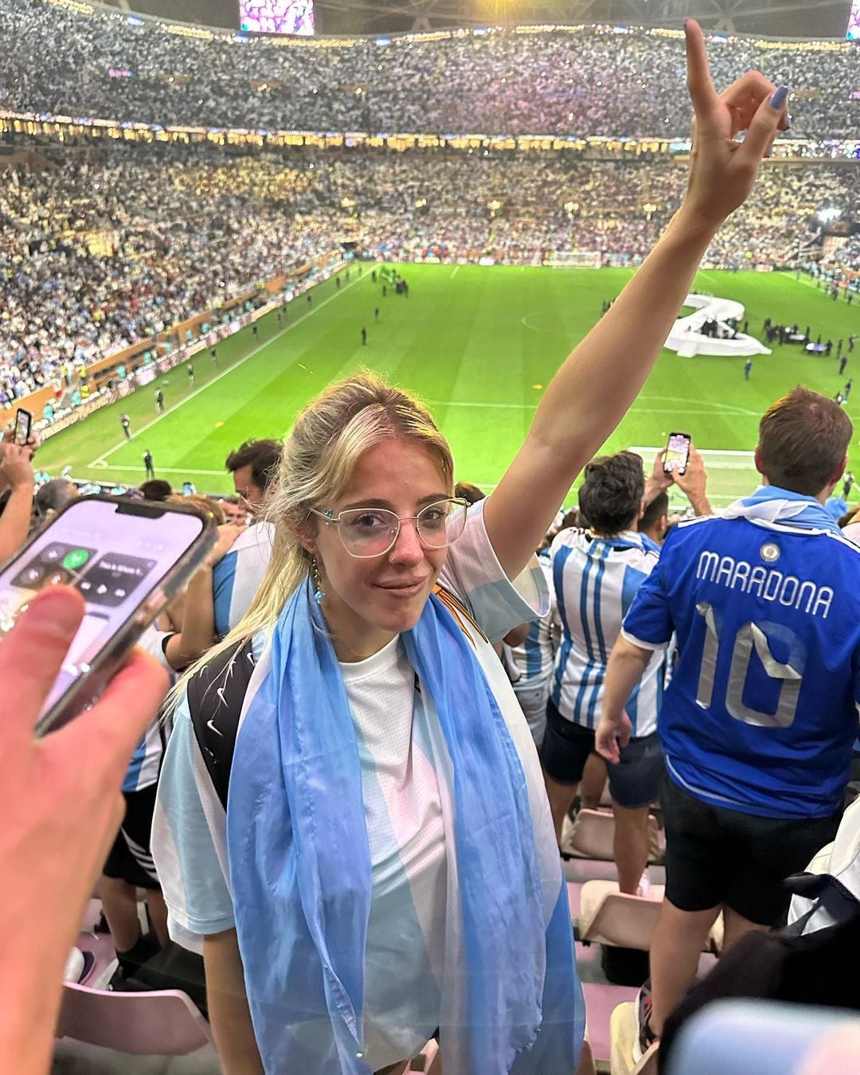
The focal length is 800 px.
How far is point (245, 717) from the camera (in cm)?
74.2
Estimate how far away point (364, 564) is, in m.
0.767
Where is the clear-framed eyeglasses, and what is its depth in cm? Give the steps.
Position in the image: (388, 524)
Edge pixels: (326, 525), (464, 521)
Span in the image = √((464 - 326)² + (525 - 521)²) = 138 px
Real span ≈ 13.3 cm
Distance from the camera = focal length × real span / span in the image = 800 × 13.3 / 138 = 77.1 cm
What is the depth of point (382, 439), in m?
0.768
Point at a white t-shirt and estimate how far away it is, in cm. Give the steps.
Position in the image: (385, 808)
Edge pixels: (299, 985), (535, 559)
Span in the image = √((535 - 299)² + (985 - 559)²) = 487 px
Real span ≈ 46.9 cm
Distance from the camera = focal length × real span / span in the image = 800 × 46.9 / 487 = 77.0 cm
